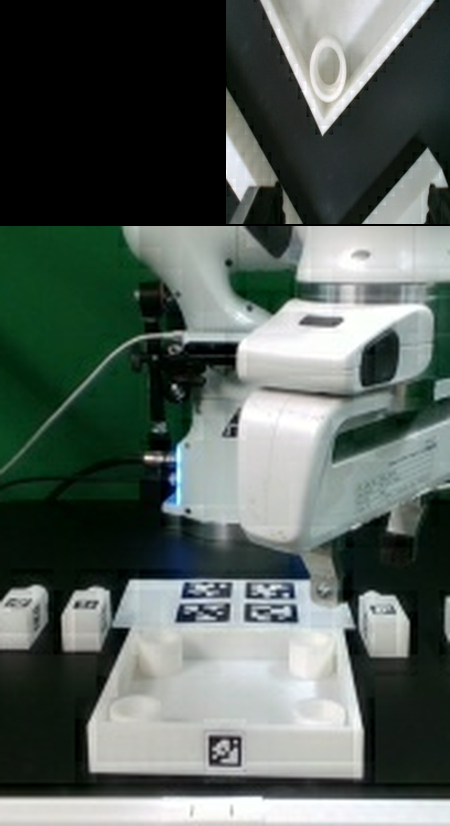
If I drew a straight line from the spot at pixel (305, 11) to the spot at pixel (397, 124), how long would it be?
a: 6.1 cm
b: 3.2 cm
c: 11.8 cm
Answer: c
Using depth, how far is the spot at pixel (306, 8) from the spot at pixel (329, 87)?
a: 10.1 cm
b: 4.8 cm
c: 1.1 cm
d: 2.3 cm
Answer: b
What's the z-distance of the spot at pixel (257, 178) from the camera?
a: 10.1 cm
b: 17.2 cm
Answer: b
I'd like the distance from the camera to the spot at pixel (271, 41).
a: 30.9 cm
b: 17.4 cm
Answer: b
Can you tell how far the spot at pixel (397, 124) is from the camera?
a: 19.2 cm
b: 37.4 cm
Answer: a
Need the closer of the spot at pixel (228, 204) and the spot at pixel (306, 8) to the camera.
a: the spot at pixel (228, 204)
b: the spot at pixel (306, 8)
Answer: b
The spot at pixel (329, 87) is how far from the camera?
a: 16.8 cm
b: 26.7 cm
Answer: a
